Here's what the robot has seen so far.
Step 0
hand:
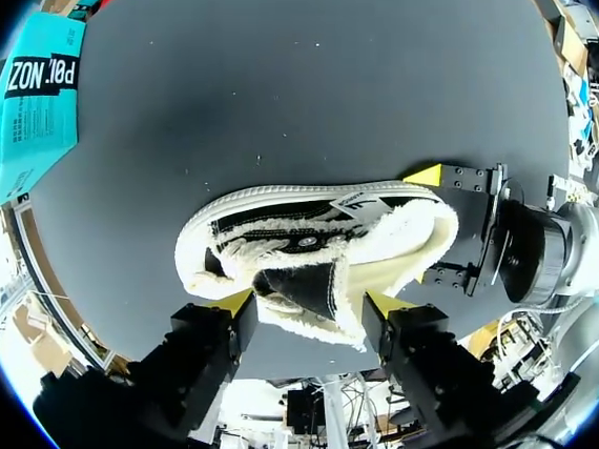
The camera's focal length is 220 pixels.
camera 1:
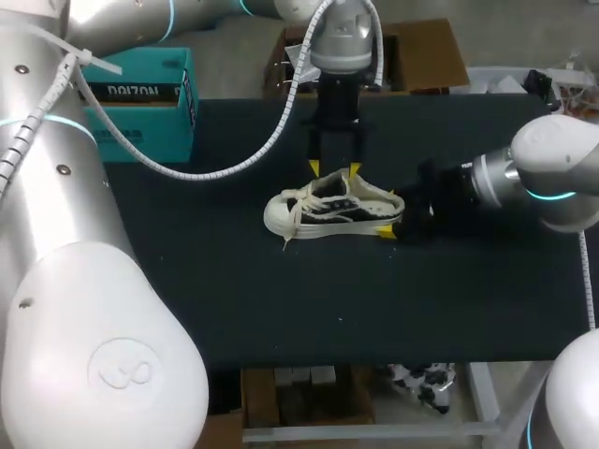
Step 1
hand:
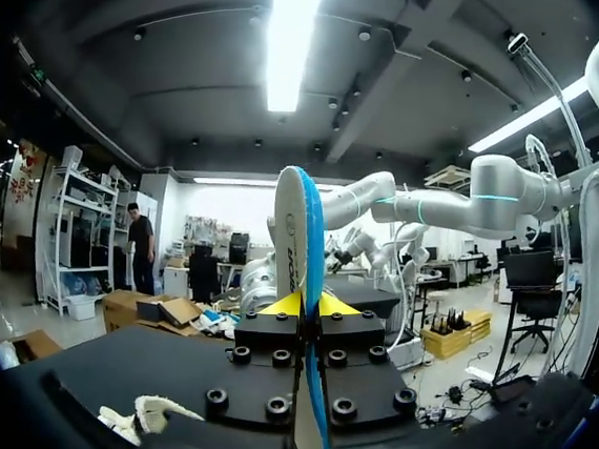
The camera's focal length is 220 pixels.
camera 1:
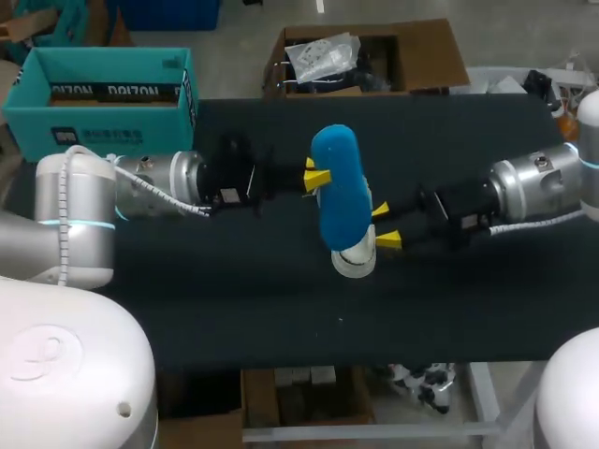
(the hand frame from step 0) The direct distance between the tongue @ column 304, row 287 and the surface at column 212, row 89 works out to 184 mm.
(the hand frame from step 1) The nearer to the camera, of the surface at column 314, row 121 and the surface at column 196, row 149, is the surface at column 314, row 121.
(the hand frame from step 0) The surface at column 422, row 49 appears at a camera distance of 141 mm.
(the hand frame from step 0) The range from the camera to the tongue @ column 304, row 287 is 122 mm.
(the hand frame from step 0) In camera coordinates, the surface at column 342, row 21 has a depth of 137 mm.
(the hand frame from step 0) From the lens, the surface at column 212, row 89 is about 165 mm away.
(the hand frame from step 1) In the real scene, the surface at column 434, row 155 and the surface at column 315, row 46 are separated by 3915 mm, point to point.
